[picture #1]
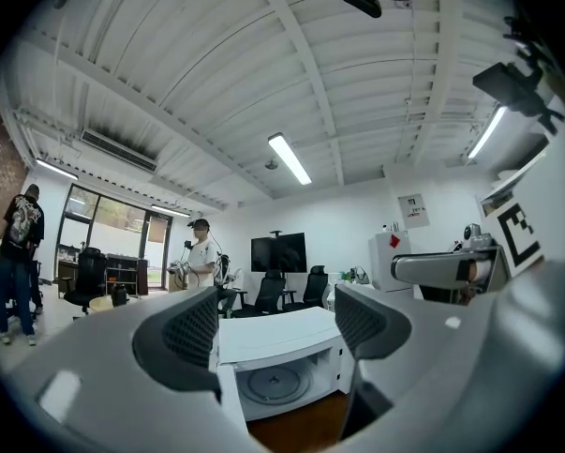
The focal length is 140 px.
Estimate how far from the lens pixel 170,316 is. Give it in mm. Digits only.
43
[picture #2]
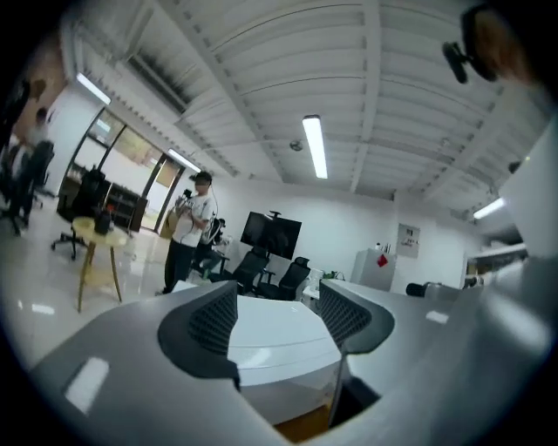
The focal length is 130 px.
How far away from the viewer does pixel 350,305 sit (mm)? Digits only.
62
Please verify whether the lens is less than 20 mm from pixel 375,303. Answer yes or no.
no
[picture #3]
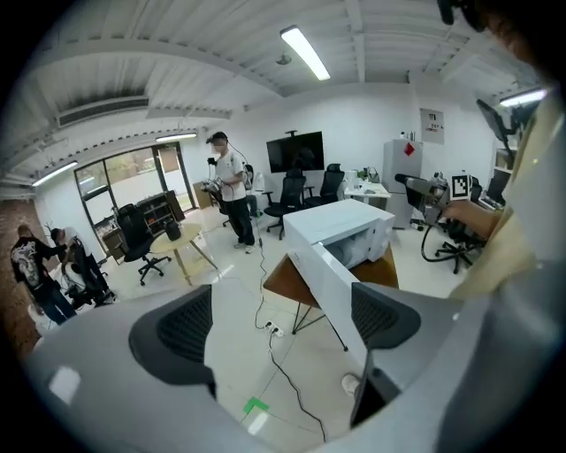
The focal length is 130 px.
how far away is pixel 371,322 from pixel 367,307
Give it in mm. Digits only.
8
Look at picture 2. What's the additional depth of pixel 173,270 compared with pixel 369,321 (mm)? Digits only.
1073
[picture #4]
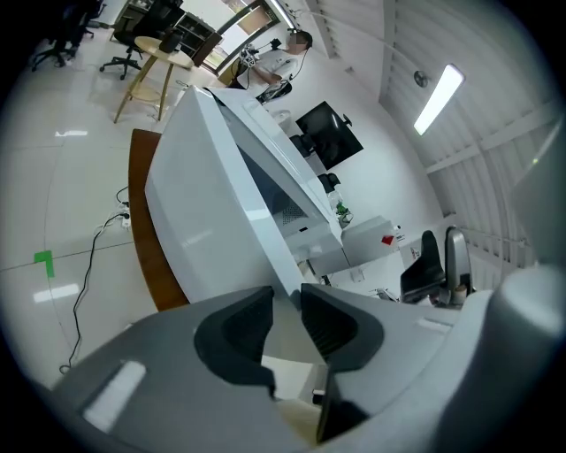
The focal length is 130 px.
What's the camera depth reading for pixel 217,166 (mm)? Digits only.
85
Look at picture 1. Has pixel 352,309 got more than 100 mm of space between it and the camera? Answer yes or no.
no
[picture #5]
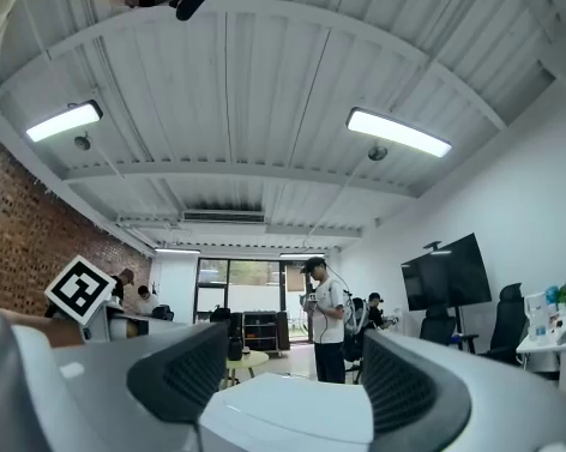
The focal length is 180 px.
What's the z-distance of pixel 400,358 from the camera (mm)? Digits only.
53
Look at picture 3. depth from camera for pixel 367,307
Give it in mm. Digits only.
55
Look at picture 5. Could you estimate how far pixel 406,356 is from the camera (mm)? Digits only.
52
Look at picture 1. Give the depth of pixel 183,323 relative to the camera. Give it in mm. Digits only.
48
